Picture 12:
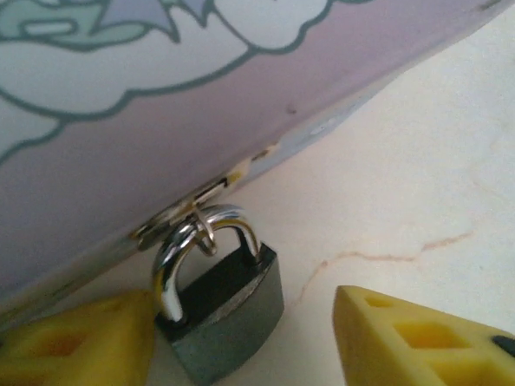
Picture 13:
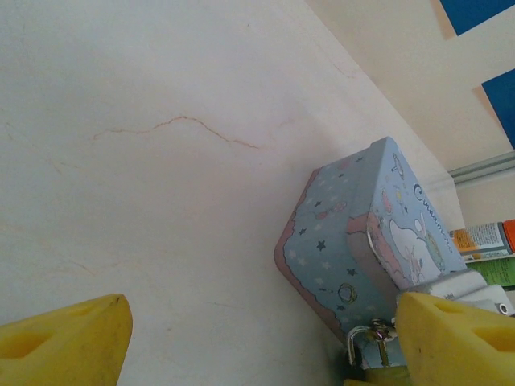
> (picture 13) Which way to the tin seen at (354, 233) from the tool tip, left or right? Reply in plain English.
Right.
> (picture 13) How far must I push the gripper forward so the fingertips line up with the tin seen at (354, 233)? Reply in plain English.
The tin seen at (354, 233): 8.8cm.
